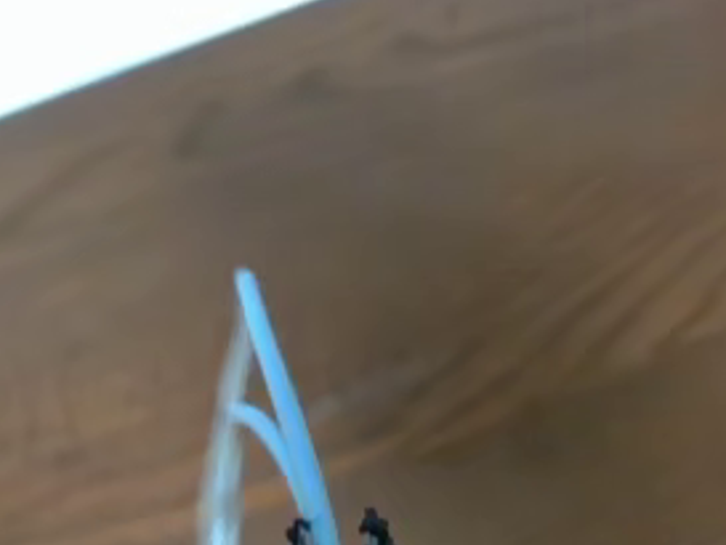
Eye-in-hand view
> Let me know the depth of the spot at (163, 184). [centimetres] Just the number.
55.8
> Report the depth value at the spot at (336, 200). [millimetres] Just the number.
537
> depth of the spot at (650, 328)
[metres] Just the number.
0.469
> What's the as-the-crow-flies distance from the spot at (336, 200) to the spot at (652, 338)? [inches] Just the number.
7.9
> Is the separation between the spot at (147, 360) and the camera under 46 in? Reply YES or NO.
YES
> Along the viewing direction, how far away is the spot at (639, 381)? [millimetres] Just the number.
454
